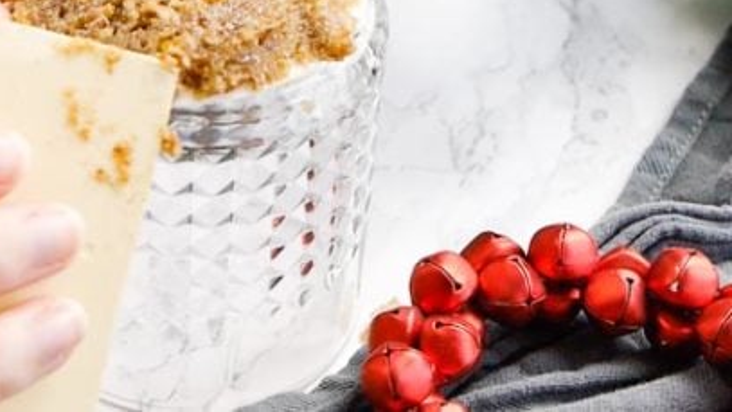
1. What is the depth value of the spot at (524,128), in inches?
~26 inches
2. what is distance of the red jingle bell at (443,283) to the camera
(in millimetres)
~560 millimetres
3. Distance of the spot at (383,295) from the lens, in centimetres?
~62 centimetres
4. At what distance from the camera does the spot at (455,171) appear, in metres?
~0.64 metres
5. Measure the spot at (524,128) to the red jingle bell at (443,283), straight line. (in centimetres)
~11 centimetres
